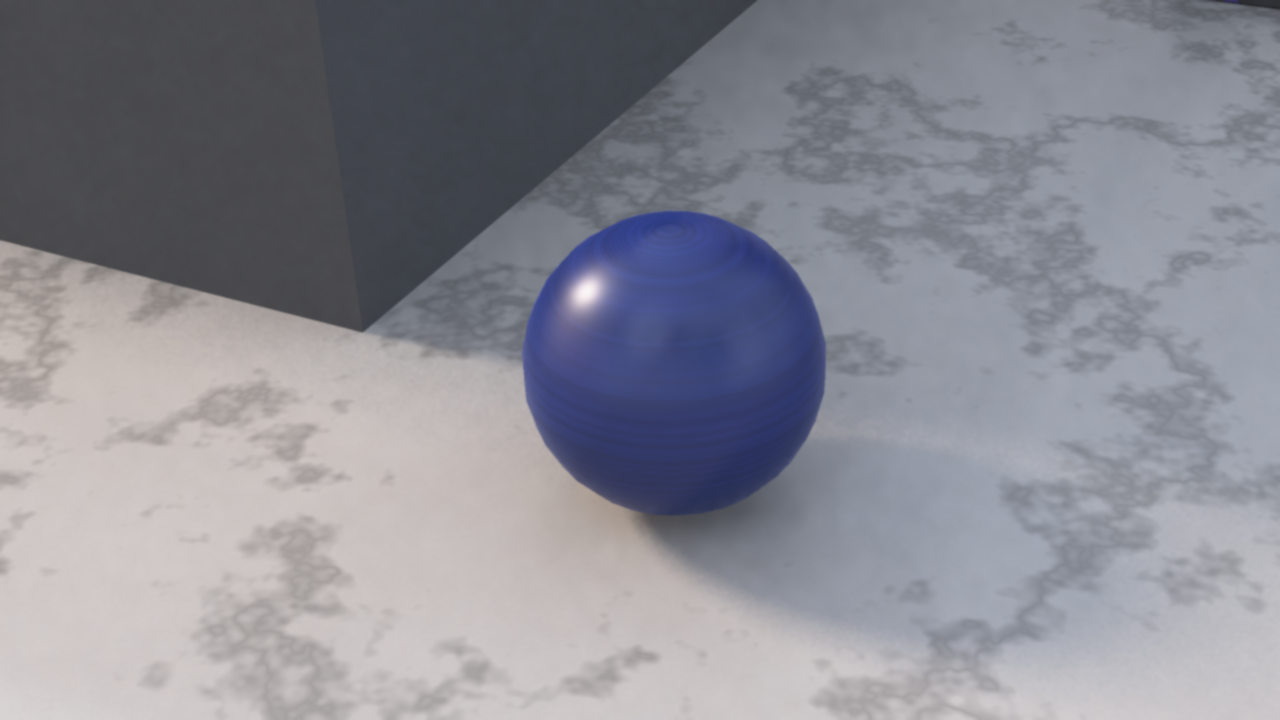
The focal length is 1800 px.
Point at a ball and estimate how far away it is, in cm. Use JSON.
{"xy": [674, 363], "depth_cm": 23.3}
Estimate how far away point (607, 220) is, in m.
0.337
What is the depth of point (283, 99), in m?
0.287
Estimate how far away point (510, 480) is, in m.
0.269
